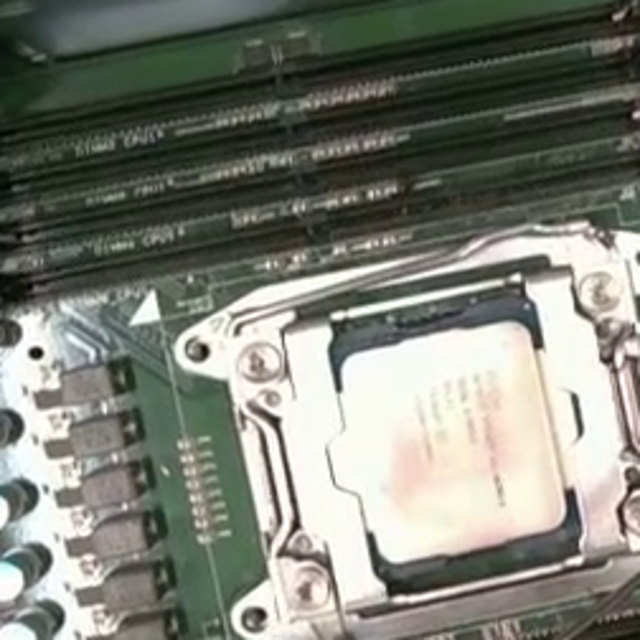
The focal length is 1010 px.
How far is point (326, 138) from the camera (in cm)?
20.3
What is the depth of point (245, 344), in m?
0.200
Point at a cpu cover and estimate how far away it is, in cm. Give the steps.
Location: (620, 440)
Opposite edges: (412, 270), (488, 617)
Span in the image = √((488 - 412)² + (617 - 270)²) = 355 px
Real span ≈ 7.3 cm
Depth = focal length · real span / span in the image = 1010 · 7.3 / 355 = 20.8 cm
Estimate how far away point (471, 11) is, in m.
0.207
